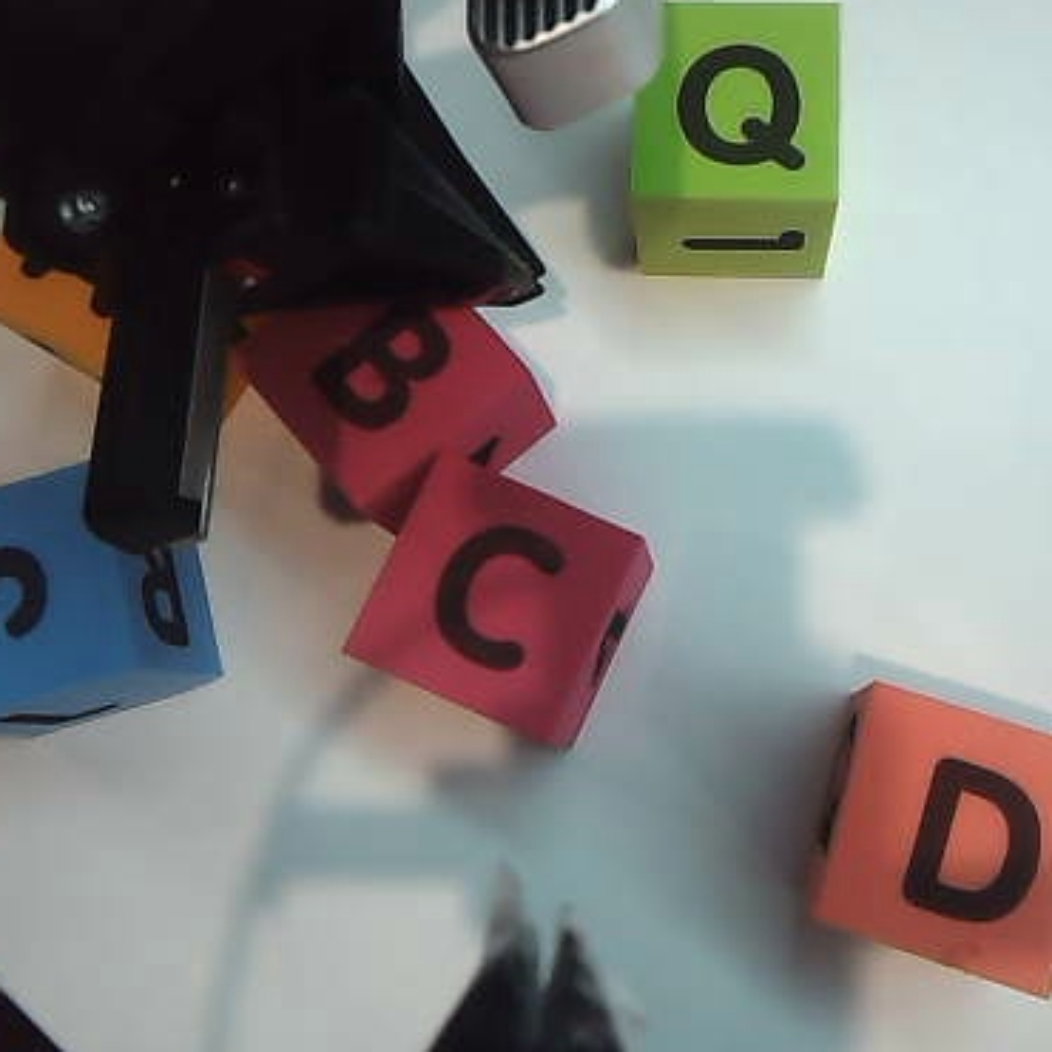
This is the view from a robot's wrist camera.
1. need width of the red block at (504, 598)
5.3 cm
